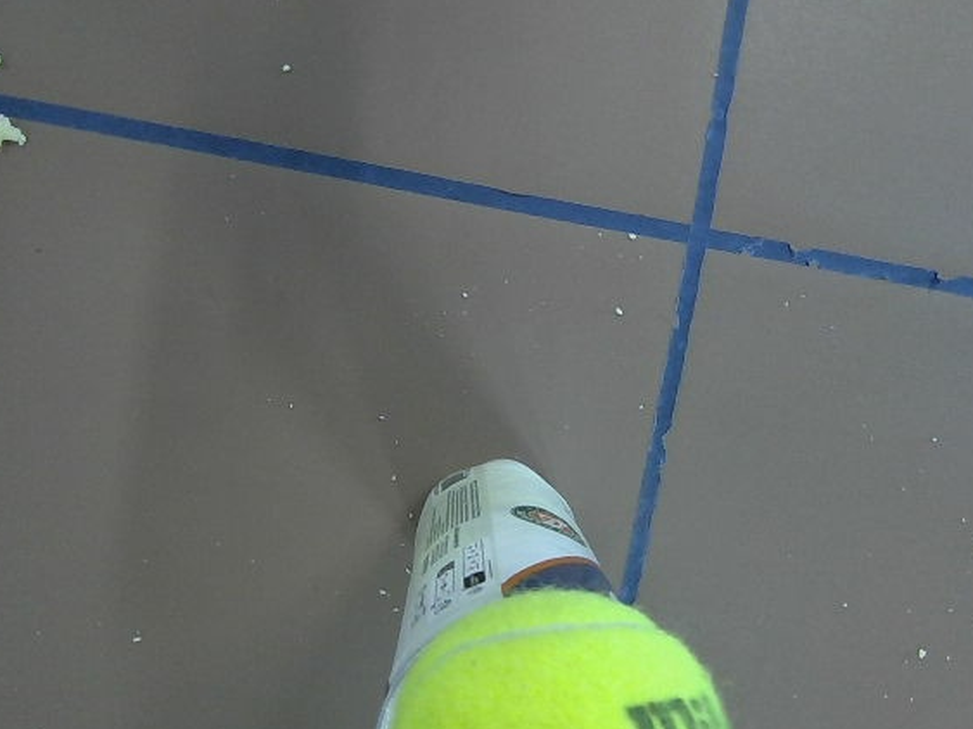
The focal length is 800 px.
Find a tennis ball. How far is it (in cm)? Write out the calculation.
Pixel: (548, 676)
Endpoints: (407, 678), (709, 678)
Size in the image = 709 - 407 = 302 px
Actual size: about 6.0 cm
Distance = focal length * actual size / size in the image = 800 * 6.0 / 302 = 15.9 cm
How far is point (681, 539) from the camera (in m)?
0.413
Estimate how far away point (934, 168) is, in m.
0.405
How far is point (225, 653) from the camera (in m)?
0.406
